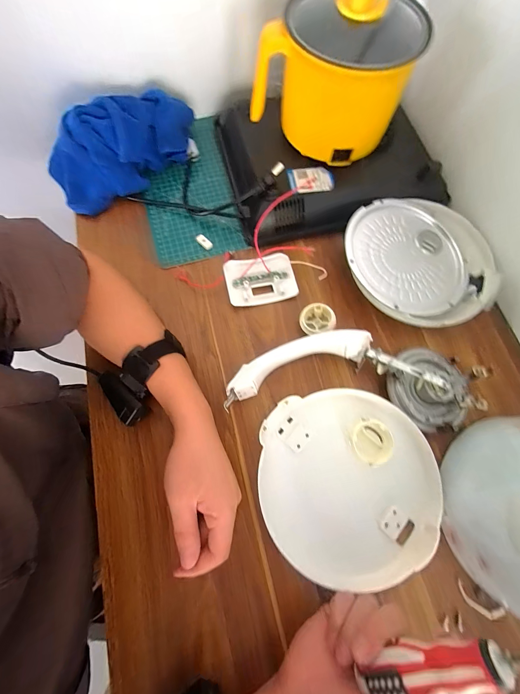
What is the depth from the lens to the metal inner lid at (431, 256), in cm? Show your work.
Opposite edges: (347, 263), (495, 263)
Actual span across the line of sight ≈ 21.1 cm
Span in the image = 495 − 347 = 148 px
Focal length ≈ 280 px
Depth = focal length × actual span ÷ span in the image = 280 × 21.1 ÷ 148 = 39.9 cm
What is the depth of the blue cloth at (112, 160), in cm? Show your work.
Opposite edges: (52, 178), (191, 108)
Actual span across the line of sight ≈ 24.4 cm
Span in the image = √((191 − 52)² + (178 − 108)²) = 156 px
Depth = focal length × actual span ÷ span in the image = 280 × 24.4 ÷ 156 = 43.8 cm
